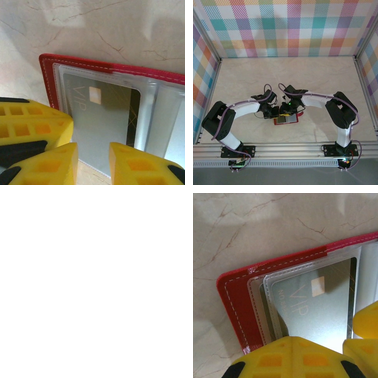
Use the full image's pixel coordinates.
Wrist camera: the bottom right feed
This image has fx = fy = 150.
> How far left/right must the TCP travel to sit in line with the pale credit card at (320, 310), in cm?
2 to the right
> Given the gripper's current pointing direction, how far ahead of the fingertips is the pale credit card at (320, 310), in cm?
1
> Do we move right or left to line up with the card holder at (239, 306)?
left
